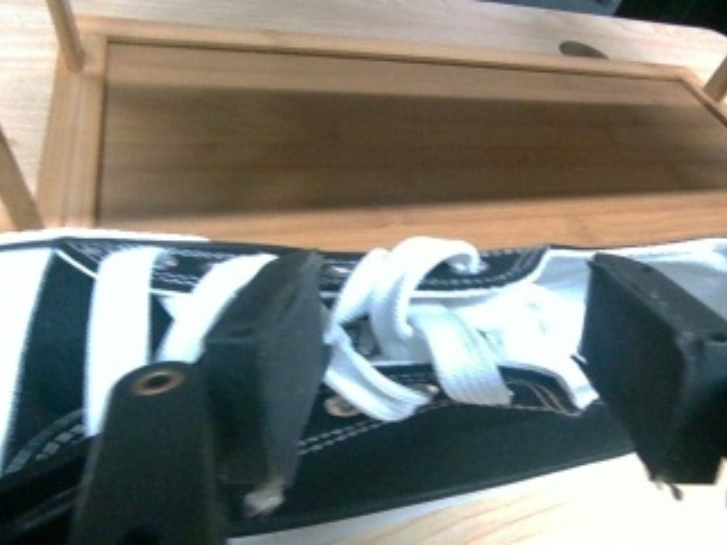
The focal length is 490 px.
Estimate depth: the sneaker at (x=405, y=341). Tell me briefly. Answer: Measured from the camera, the sneaker at (x=405, y=341) is 110 mm away.
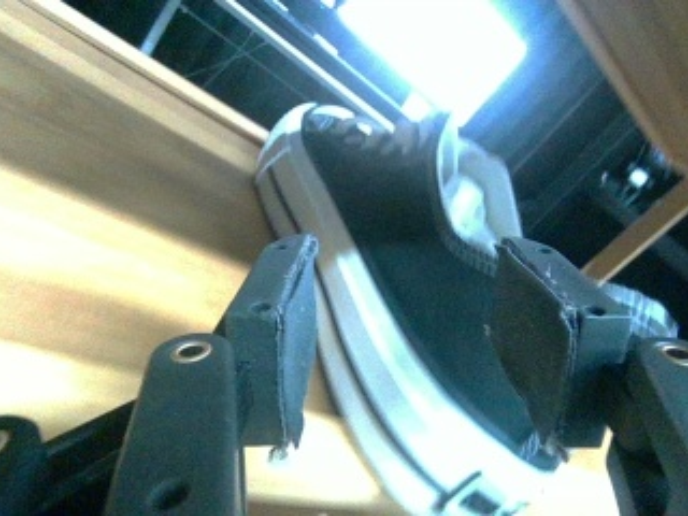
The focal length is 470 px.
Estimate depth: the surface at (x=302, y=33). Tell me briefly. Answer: Measured from the camera, the surface at (x=302, y=33) is 956 mm away.
